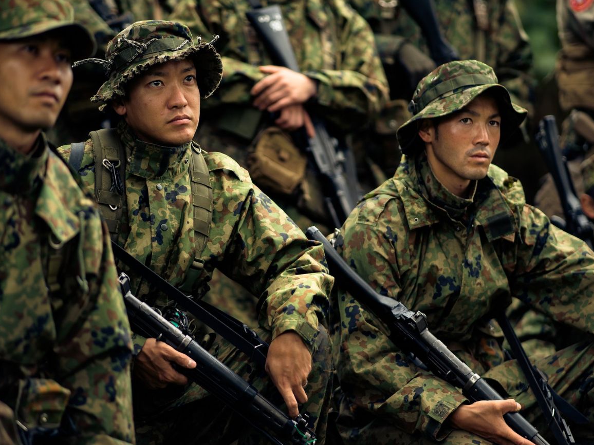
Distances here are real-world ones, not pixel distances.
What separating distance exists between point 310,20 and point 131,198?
4958 mm

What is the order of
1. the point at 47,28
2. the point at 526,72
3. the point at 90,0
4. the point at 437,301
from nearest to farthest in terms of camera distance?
the point at 47,28 → the point at 437,301 → the point at 90,0 → the point at 526,72

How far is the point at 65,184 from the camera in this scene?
7.68 meters

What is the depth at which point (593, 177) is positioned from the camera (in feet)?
45.3

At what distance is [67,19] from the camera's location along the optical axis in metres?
7.22

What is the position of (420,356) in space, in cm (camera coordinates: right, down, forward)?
(55, 60, 1009)

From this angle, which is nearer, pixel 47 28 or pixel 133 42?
pixel 47 28

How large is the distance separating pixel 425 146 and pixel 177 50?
182 centimetres

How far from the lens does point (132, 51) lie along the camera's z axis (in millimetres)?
9601

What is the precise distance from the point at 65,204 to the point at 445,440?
9.09 ft

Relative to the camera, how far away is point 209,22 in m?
13.7

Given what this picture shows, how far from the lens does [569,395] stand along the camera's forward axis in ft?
35.5

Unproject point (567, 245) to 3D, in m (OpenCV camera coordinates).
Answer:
(1.29, 0.11, 10.87)

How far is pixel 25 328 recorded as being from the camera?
23.9 feet

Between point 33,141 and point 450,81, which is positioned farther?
point 450,81

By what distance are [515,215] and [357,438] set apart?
4.27 ft

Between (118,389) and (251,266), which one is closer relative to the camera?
(118,389)

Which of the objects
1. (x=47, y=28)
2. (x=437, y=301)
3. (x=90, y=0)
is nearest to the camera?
(x=47, y=28)

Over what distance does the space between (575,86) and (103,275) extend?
854 centimetres

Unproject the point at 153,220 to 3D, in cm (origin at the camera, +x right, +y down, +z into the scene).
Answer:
(-60, -1, 948)

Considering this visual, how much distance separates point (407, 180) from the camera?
1083cm

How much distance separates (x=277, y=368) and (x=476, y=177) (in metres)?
1.96

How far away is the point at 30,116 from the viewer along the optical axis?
284 inches
